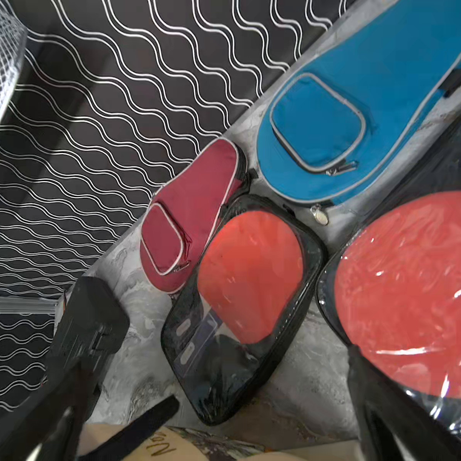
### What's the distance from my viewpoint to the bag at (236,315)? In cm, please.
35.8

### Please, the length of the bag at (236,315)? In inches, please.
11.5

